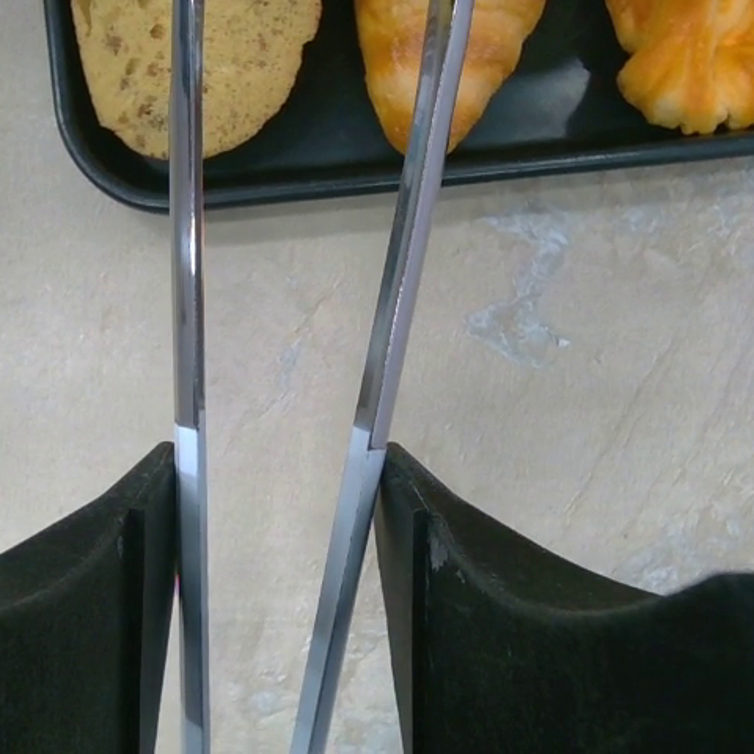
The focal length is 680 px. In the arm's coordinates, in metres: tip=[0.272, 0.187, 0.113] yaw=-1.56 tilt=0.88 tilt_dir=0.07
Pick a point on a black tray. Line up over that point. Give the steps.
Black tray: pixel (560, 126)
Going straight down, the gripper lands at: (305, 424)
Gap right in the image ≈ 0.090 m
Gap up in the image ≈ 0.104 m
Image right, in the arm's axes = (cos(yaw), sin(yaw)) = (cos(-1.56), sin(-1.56)) = (0.011, -1.000)
Image up, in the arm's axes = (-sin(yaw), cos(yaw)) = (1.000, 0.011)
Move = gap right × image right + gap up × image up = 0.090 × (0.011, -1.000) + 0.104 × (1.000, 0.011) = (0.105, -0.089) m
Goal = tip + move = (0.272, 0.187) + (0.105, -0.089) = (0.377, 0.098) m
Length of the move = √(0.105² + (-0.089)²) = 0.138 m
Already lined up (within 0.02 m)? 0.138 ≥ 0.02, so no
